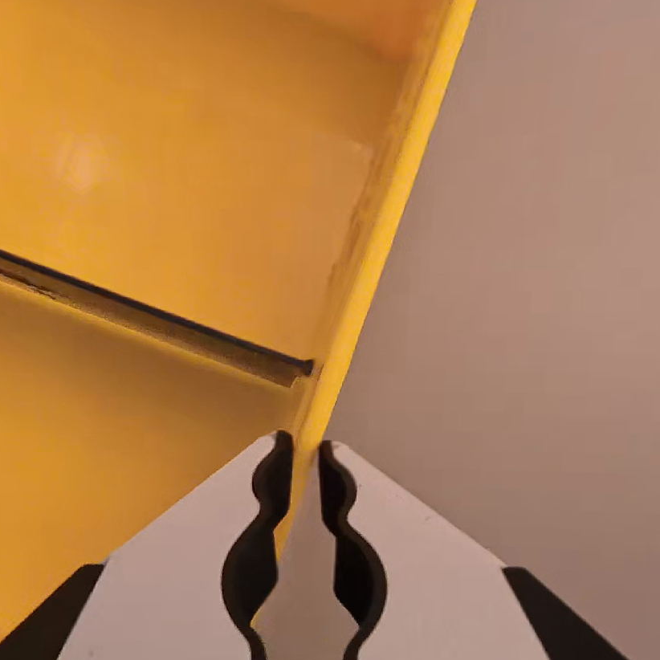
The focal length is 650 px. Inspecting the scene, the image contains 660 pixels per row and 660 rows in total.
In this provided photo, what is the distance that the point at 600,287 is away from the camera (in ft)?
0.877

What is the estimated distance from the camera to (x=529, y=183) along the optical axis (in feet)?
0.899

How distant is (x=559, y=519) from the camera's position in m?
0.249

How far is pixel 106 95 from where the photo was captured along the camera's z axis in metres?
0.272

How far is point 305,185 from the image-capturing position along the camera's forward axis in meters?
0.268

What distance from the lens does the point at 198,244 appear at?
0.262 meters

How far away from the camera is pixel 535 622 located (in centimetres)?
7.9

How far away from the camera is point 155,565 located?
90 millimetres

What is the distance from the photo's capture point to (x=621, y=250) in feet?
0.887
